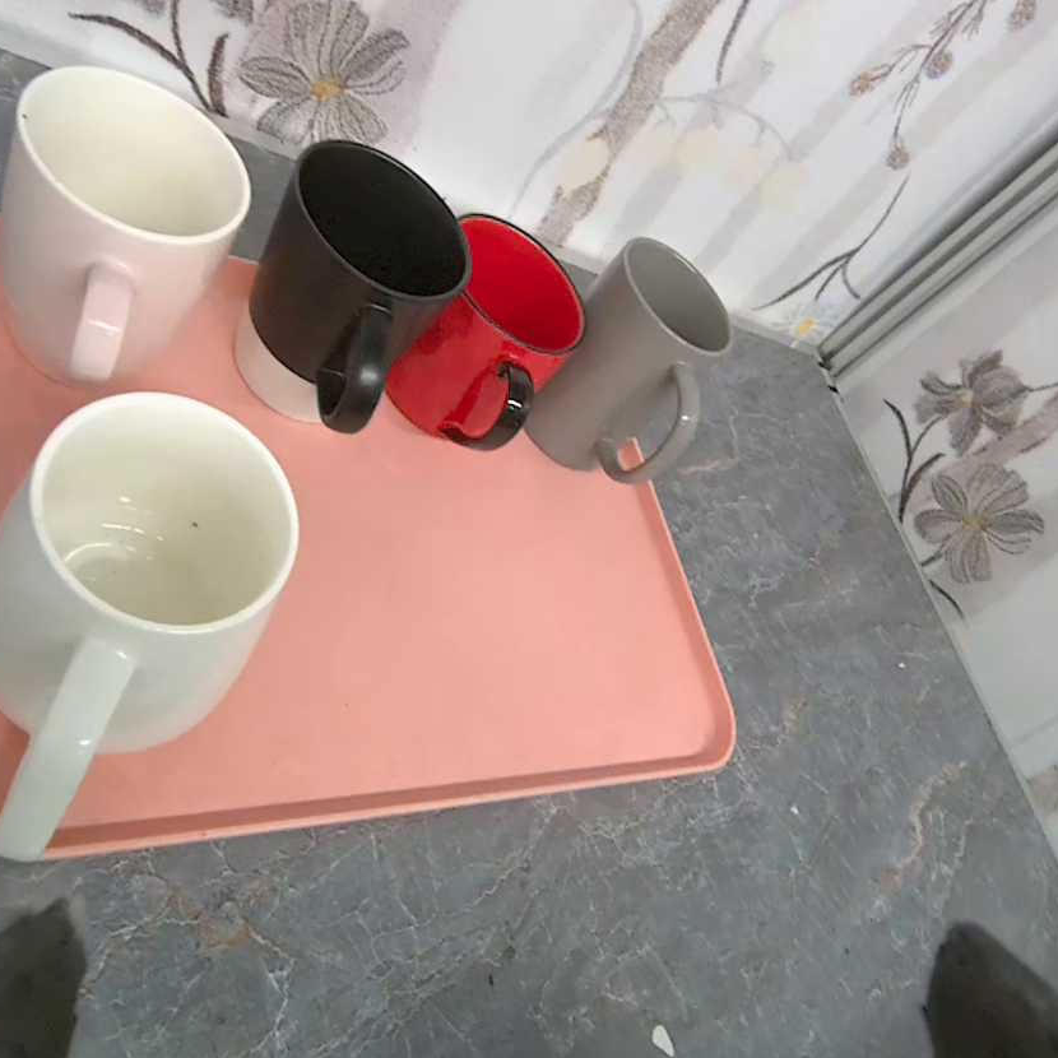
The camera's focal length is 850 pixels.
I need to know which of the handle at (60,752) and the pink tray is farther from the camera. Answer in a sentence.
It's the pink tray.
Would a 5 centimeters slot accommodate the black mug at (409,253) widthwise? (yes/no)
no
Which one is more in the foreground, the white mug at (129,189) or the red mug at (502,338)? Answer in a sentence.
That would be the white mug.
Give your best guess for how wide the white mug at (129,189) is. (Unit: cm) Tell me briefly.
About 7.9 centimeters across.
